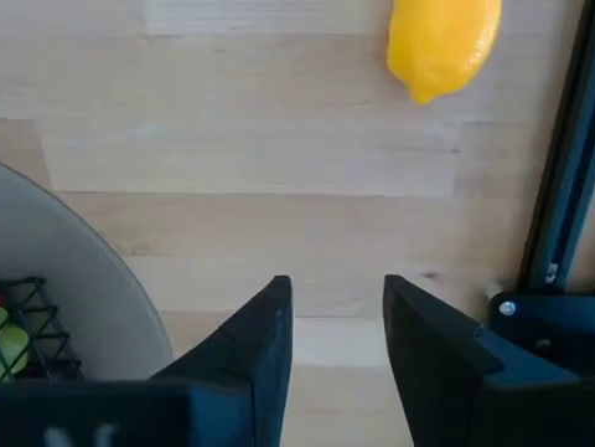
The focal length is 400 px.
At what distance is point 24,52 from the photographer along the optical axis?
0.237 m

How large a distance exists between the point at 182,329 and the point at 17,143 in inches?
6.73

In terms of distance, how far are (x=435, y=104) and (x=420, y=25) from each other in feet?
0.170

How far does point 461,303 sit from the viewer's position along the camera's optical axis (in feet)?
0.882

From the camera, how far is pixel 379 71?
21.9cm

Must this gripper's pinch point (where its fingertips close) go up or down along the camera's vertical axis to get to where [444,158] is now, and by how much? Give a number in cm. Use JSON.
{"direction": "up", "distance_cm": 5.7}

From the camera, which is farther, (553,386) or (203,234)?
(203,234)

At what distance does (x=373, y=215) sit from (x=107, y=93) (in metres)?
0.180

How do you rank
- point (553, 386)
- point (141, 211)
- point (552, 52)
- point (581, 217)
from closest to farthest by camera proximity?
1. point (553, 386)
2. point (552, 52)
3. point (581, 217)
4. point (141, 211)

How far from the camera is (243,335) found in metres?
0.068

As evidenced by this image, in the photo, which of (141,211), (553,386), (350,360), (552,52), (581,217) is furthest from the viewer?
(350,360)

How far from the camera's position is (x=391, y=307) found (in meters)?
0.100

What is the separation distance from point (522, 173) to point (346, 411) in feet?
0.728

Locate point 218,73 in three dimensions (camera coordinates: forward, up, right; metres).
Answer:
(0.230, 0.087, -0.046)

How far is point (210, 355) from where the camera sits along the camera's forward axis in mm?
62

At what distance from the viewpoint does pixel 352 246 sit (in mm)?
262

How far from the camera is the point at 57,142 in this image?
0.844ft

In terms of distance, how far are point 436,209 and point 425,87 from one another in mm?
80

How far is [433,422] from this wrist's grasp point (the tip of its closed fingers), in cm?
4.1

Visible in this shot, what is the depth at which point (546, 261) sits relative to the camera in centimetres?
24.3

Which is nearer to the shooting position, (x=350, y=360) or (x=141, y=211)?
(x=141, y=211)

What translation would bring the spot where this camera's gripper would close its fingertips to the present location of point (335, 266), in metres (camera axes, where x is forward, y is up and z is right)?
(0.160, -0.011, 0.014)

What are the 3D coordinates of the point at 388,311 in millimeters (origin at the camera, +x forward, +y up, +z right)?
(103, -23, 24)

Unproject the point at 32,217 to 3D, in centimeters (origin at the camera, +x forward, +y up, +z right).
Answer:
(28.0, 0.4, -18.7)

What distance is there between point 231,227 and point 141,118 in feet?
0.288

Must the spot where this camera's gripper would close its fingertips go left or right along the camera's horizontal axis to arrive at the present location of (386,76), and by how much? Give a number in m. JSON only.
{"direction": "right", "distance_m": 0.037}

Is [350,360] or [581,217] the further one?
[350,360]
